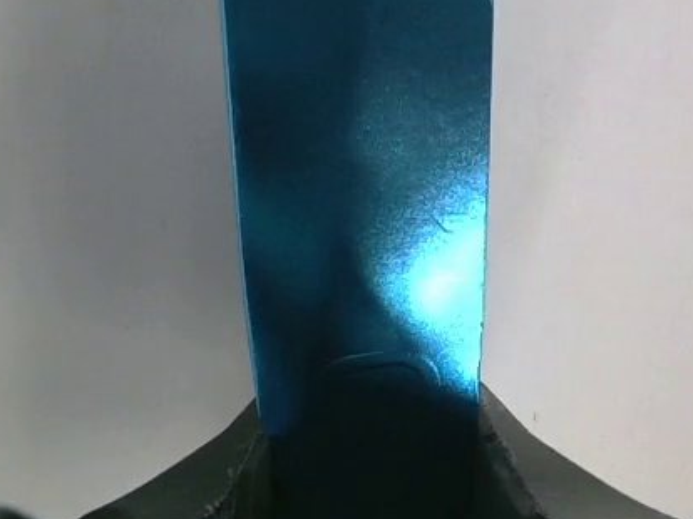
Quick one: depth of the spot at pixel 405,414? A rough figure will do. -> 11 centimeters.
Could you estimate how far the spot at pixel 7,203 is from the camera? A rough figure will do. -> 14 centimeters.
By how much does the camera's distance to the spot at pixel 178,66 exceed its distance to the spot at pixel 270,174? A rough figure will do. -> 4 centimeters.
Straight-line distance, the spot at pixel 270,174 to the spot at pixel 7,203? A rough figure will do. -> 7 centimeters.
